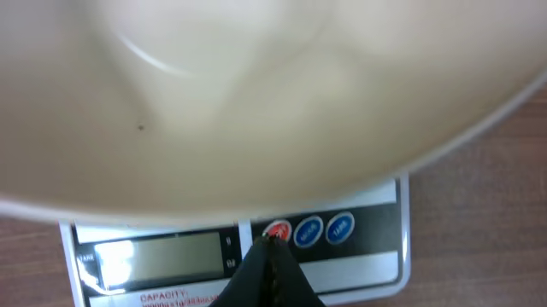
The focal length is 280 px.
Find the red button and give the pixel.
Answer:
(276, 230)

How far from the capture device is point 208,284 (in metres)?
0.122

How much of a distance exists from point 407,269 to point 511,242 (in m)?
0.074

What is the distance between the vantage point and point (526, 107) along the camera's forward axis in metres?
0.157

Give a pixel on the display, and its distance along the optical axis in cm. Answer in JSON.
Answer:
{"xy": [159, 254], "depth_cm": 11.8}

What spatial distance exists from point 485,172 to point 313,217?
0.349 ft

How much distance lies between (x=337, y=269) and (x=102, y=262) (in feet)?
0.335

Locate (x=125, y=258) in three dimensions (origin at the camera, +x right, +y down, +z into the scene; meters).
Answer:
(-0.063, 0.044, 0.117)

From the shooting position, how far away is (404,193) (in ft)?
0.417

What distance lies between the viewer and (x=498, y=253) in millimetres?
153

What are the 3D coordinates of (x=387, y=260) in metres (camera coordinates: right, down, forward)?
(0.053, 0.050, 0.129)

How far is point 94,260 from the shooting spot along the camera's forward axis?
11.5 cm

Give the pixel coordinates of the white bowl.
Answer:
[256, 103]

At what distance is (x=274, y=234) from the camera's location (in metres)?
0.123

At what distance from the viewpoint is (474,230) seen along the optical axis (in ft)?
0.500

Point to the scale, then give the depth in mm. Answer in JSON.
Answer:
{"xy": [377, 265], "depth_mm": 129}

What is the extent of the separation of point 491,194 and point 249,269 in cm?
15.3

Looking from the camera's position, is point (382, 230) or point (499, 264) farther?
point (499, 264)

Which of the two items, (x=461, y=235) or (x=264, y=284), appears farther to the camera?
(x=461, y=235)

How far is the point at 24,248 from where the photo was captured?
0.429ft
